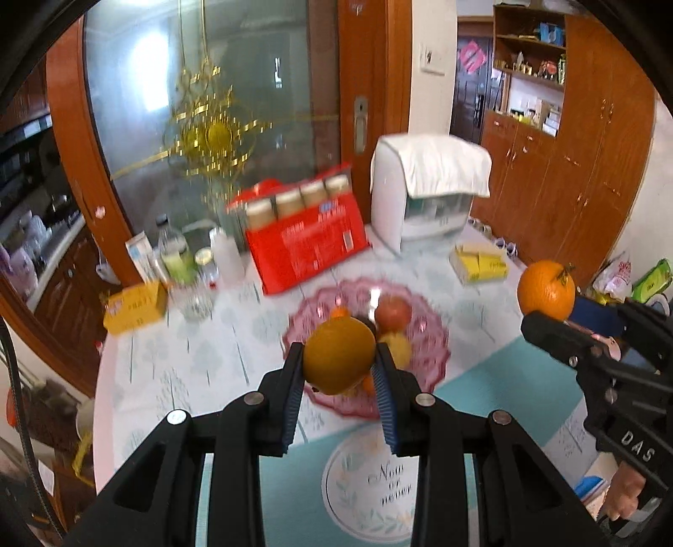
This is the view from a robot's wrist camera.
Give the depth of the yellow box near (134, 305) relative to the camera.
About 49.6cm.
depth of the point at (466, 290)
About 57.4cm.
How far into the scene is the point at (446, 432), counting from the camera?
About 6.1cm.
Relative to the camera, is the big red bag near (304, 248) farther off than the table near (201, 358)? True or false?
True.
